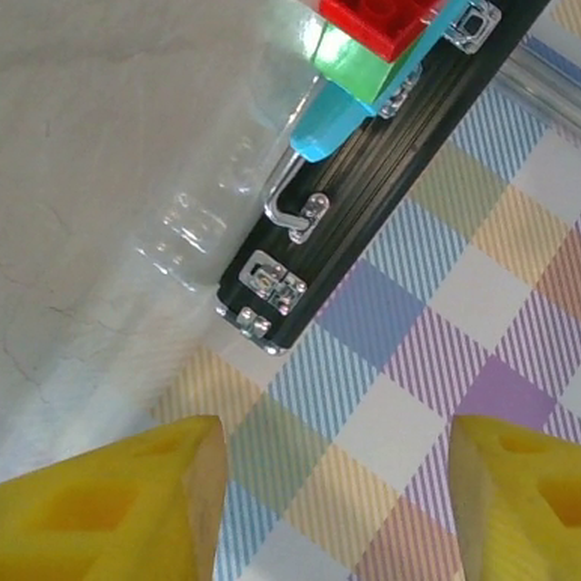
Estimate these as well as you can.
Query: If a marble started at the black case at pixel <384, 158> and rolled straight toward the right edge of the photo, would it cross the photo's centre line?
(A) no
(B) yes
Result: (A) no
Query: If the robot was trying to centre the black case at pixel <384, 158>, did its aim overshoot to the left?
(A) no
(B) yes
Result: (B) yes
